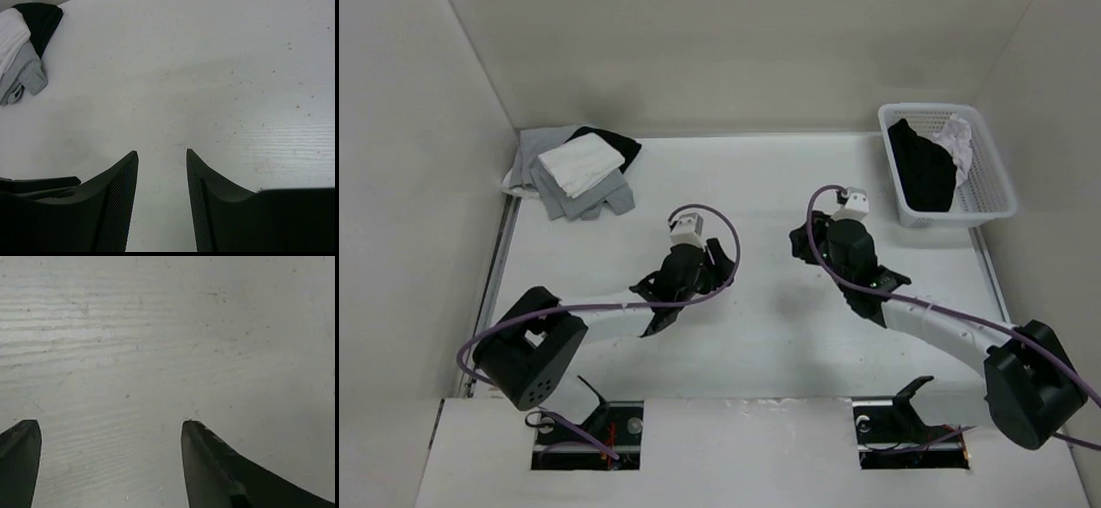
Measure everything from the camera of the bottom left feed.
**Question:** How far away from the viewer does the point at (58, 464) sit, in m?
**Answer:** 0.198m

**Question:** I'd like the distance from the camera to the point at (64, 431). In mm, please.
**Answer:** 201mm

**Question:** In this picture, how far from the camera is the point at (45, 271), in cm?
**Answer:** 20.3cm

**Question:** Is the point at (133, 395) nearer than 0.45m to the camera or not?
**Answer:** Yes

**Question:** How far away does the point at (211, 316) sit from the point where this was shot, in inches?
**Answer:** 10.2in

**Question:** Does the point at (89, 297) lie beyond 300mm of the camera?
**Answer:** No

